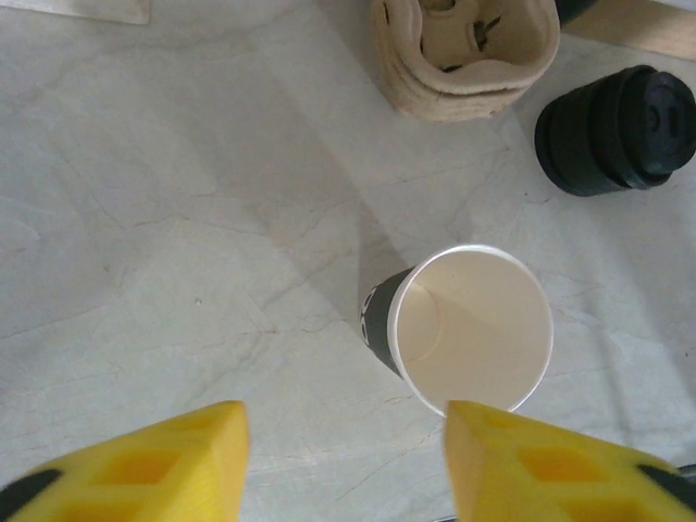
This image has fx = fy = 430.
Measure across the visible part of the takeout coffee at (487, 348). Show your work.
Physical size ≈ 8.9 cm
Opposite edges: (408, 269), (531, 392)
Size in the image = √((531 − 408)² + (392 − 269)²) = 174 px
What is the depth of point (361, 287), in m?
0.31
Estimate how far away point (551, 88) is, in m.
0.36
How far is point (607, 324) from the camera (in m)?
0.36
